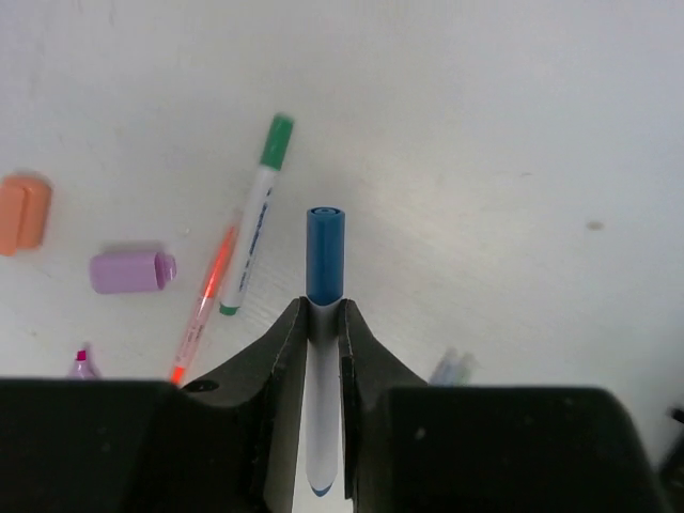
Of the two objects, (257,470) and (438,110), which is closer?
(257,470)

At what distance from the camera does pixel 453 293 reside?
0.882 ft

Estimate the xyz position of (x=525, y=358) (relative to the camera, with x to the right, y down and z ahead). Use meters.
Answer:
(0.122, 0.064, 0.277)

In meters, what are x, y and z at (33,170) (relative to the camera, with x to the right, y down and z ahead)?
(-0.187, -0.056, 0.250)

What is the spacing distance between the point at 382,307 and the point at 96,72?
0.222m

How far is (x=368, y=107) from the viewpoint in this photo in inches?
9.85

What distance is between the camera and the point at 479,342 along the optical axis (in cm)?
27.4

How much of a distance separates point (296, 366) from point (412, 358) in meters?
0.183

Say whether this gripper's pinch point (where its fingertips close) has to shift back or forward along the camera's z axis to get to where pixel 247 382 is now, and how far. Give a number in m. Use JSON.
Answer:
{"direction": "back", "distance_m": 0.073}

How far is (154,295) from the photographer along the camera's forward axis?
0.264m

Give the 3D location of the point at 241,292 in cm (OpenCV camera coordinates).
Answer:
(-6.4, 1.9, 26.3)

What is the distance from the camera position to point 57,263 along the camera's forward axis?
25.9 centimetres

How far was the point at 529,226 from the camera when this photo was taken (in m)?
0.264

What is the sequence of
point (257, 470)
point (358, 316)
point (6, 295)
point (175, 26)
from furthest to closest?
point (6, 295) > point (175, 26) > point (358, 316) > point (257, 470)

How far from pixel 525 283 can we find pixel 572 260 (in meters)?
0.034

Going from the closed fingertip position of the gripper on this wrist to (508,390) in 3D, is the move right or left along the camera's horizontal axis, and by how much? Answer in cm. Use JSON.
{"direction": "right", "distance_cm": 2.0}

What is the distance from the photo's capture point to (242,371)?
83 millimetres

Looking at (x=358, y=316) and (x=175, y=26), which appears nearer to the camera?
(x=358, y=316)

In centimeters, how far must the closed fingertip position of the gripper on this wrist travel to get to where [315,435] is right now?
5.6

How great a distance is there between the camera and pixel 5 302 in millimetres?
262

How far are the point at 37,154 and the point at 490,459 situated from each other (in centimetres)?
30.3

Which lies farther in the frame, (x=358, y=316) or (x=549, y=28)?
(x=549, y=28)

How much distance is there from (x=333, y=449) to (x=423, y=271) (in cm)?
13.0

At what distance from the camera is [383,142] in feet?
0.831

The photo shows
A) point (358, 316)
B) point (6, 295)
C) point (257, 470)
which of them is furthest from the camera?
point (6, 295)

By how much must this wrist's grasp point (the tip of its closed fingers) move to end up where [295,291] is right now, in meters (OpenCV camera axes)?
(-0.023, 0.002, 0.117)

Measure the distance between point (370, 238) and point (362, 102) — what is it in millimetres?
82
